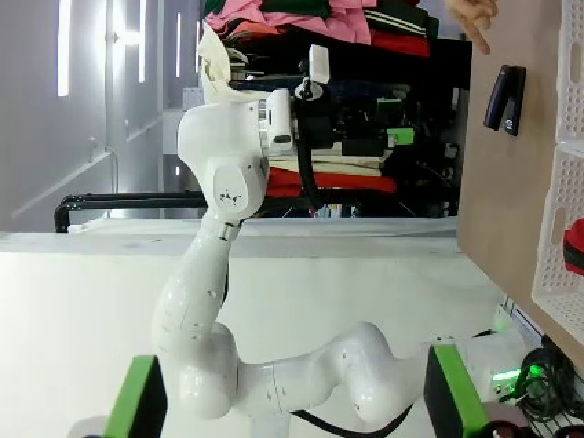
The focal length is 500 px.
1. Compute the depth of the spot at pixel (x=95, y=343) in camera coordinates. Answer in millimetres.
Roughly 1988mm from the viewpoint.
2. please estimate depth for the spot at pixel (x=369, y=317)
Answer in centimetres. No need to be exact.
Around 208cm.
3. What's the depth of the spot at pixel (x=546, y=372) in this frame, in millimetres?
It's roughly 851mm from the lens.
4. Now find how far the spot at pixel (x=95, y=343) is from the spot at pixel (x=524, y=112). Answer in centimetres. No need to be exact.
Just about 188cm.
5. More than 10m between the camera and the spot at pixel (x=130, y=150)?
No.
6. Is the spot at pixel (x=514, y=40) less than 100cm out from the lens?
Yes.
